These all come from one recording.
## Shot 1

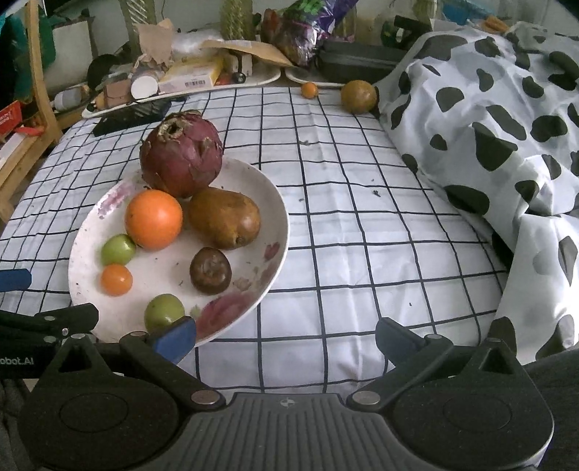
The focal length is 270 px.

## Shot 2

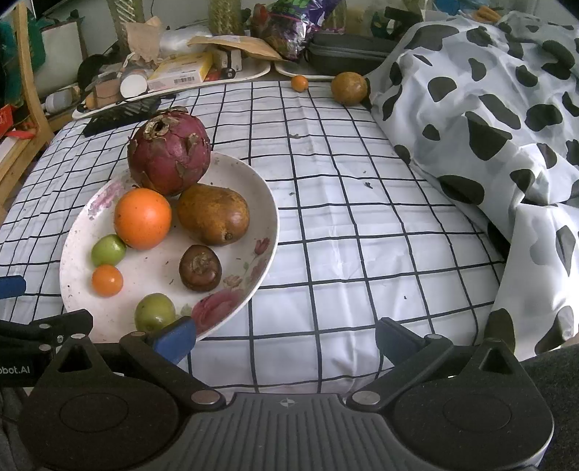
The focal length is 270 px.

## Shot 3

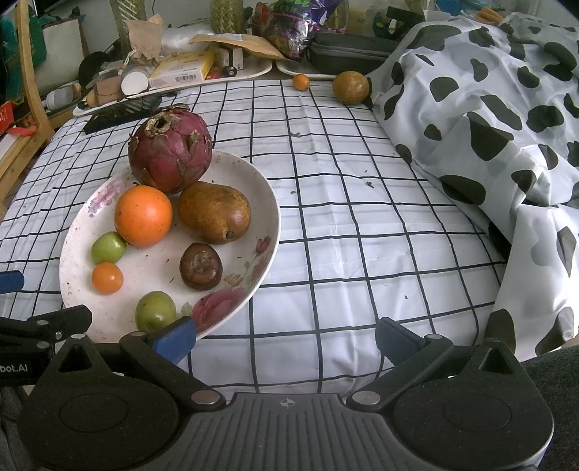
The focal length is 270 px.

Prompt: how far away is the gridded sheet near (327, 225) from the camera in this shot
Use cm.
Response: 23.8

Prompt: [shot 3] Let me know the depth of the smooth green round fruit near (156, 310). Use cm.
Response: 15.6

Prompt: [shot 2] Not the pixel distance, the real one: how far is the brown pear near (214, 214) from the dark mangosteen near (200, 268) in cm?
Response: 4.0

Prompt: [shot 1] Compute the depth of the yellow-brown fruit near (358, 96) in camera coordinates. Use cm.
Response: 35.9

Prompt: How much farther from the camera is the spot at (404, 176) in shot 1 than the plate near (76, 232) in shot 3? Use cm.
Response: 9.8

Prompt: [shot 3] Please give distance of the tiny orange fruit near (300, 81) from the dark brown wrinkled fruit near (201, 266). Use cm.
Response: 34.7

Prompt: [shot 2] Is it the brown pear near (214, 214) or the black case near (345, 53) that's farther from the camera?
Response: black case

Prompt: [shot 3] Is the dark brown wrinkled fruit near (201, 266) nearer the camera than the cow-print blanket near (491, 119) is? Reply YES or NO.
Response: YES

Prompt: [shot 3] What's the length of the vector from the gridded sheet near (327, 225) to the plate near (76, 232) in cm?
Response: 23.6

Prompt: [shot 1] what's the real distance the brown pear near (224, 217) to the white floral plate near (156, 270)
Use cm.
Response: 7.9

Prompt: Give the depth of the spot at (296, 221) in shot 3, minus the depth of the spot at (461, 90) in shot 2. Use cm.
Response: -4.6

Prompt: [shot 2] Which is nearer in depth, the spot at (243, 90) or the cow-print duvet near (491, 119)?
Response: cow-print duvet near (491, 119)

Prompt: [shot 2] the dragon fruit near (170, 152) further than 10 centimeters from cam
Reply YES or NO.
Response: YES

